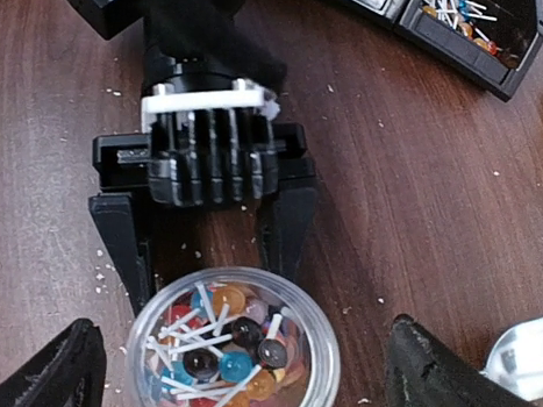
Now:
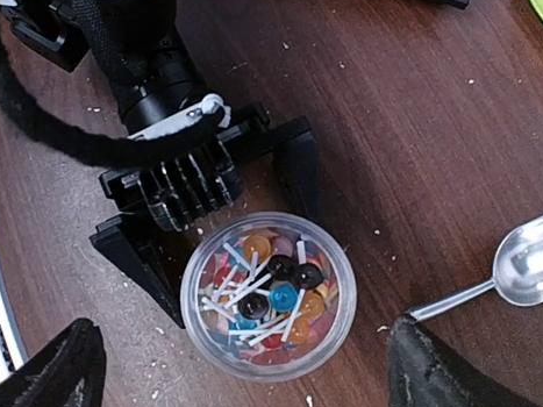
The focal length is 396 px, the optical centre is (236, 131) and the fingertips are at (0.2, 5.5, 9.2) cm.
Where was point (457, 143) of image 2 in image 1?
[473, 230]
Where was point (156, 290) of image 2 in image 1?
[139, 292]
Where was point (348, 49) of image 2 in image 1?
[389, 109]
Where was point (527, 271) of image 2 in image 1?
[514, 369]
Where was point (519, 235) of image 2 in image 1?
[517, 332]
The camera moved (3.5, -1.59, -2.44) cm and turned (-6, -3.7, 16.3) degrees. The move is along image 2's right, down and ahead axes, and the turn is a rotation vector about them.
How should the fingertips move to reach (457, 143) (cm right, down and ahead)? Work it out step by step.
In image 1: (473, 230)
Lens distortion: too large to triangulate
Depth ≈ 26.9 cm
Right of the camera ≈ 16.8 cm
Down from the camera ≈ 1.0 cm
From the fingertips = (right, down, depth) - fingertips = (16.8, 1.0, 26.9) - (0.2, 5.5, 9.2) = (16.6, -4.5, 17.7) cm
Is that point where the fingertips would close? no
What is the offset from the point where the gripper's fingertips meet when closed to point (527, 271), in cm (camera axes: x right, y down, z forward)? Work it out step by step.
In image 1: (514, 369)
Lens distortion: too large to triangulate
Depth ≈ 21.2 cm
Right of the camera ≈ 20.3 cm
Down from the camera ≈ 9.8 cm
From the fingertips = (right, down, depth) - fingertips = (20.3, 9.8, 21.2) - (0.2, 5.5, 9.2) = (20.1, 4.3, 12.0) cm
Is that point where the fingertips would close? no
